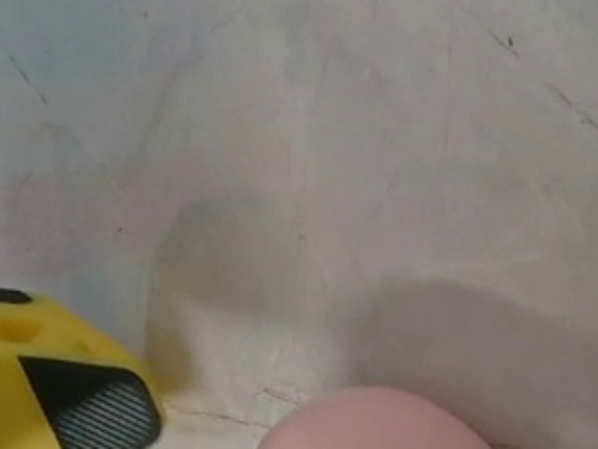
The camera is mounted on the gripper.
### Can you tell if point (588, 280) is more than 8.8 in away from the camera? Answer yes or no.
no

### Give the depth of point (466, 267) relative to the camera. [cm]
Maybe 10.4 cm.

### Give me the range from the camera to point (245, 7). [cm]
12.8 cm from the camera.

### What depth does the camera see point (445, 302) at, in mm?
It's 108 mm away.

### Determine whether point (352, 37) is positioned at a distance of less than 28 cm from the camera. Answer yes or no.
yes

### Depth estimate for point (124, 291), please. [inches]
Roughly 7.0 in.

